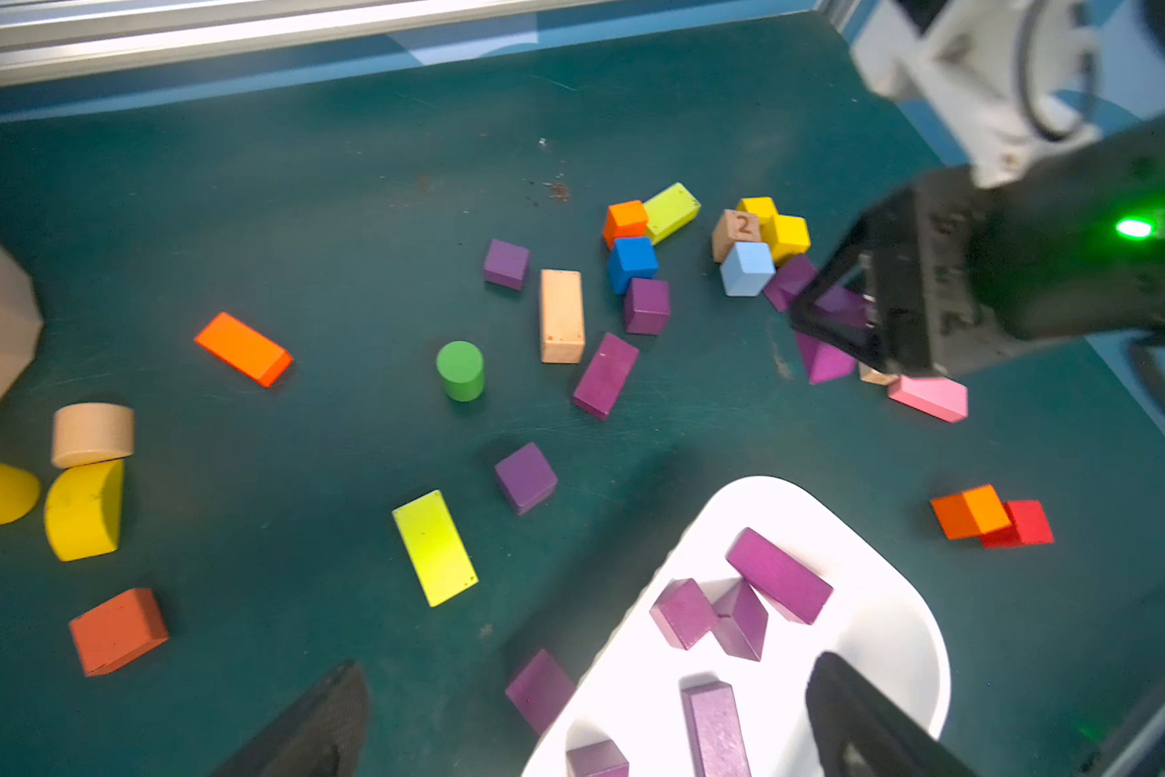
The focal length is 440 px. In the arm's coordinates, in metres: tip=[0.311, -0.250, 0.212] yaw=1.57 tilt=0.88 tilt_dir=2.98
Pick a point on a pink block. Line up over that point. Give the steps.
Pink block: at (939, 396)
Where the gripper would land: (527, 629)
Offset right in the image ≈ 0.334 m
Offset up in the image ≈ 0.162 m
Image right, in the arm's axes = (cos(yaw), sin(yaw)) = (cos(1.57), sin(1.57)) = (0.001, 1.000)
Image up, in the arm's axes = (-sin(yaw), cos(yaw)) = (-1.000, 0.001)
Move = offset right × image right + offset up × image up = 0.334 × (0.001, 1.000) + 0.162 × (-1.000, 0.001) = (-0.162, 0.334) m
Target = tip + move = (0.311, -0.250) + (-0.162, 0.334) = (0.149, 0.084) m
Length of the move = √((-0.162)² + 0.334²) = 0.371 m
Lined up before moving (within 0.02 m)? 0.371 ≥ 0.02, so no
